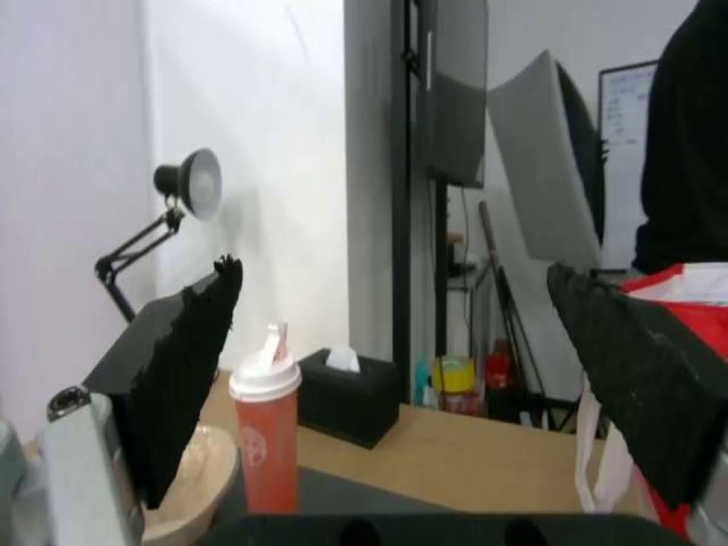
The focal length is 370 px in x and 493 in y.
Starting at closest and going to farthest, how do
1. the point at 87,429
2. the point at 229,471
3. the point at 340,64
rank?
the point at 87,429, the point at 229,471, the point at 340,64

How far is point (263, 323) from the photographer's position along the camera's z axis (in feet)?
3.339

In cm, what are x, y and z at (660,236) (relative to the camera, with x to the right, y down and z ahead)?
(79.5, -7.5, 98.1)

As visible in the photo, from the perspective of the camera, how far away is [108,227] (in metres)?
1.129

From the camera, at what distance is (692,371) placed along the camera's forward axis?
2.91 inches

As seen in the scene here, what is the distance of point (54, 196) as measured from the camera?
1.040 metres

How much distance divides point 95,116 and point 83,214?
0.725ft

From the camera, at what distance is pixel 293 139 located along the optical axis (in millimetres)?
932

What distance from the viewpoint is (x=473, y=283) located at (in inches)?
77.03

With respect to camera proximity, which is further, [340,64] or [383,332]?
[383,332]

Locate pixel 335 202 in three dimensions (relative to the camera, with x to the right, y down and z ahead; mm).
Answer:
(-72, -131, 895)

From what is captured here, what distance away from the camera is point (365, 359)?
0.807 m

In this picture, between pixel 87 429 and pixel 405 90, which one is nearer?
pixel 87 429

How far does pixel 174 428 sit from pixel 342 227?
818mm

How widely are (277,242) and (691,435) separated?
0.958 m

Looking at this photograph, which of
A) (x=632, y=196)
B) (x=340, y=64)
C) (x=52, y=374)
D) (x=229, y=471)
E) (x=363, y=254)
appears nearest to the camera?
(x=229, y=471)

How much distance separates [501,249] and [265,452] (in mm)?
2627

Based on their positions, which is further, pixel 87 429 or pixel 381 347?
pixel 381 347

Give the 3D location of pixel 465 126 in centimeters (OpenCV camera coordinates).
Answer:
(29.6, -32.8, 108.8)

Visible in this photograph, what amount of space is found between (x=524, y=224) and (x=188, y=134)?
1610mm

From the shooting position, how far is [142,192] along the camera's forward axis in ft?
3.851

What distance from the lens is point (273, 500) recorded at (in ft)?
1.487

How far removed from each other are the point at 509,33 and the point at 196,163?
2477mm
